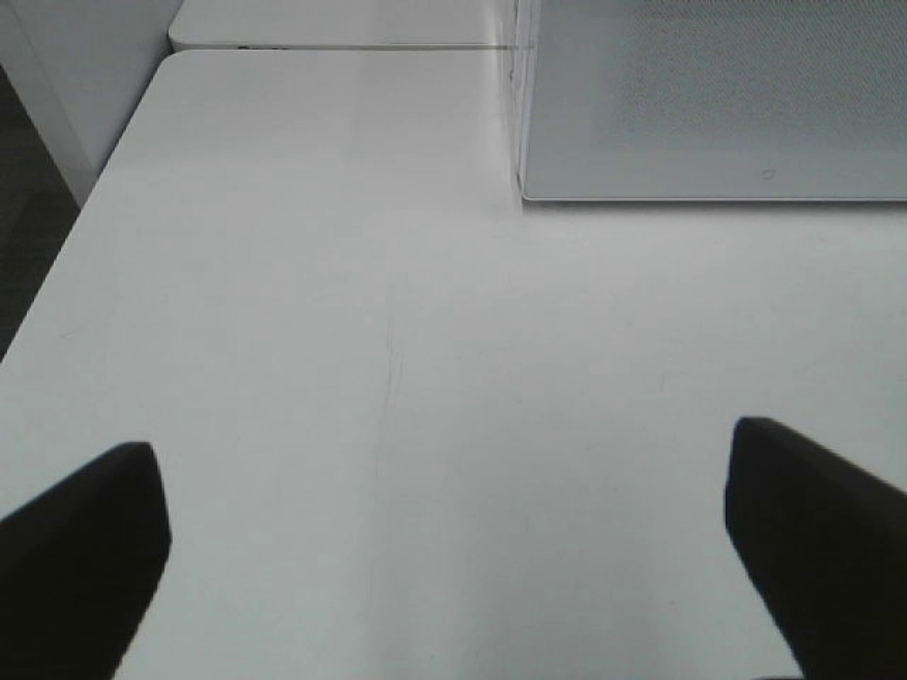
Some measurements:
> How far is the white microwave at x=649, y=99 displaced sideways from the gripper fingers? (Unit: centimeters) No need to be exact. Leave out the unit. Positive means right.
14
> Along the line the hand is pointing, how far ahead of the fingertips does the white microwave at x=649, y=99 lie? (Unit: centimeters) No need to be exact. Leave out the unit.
39
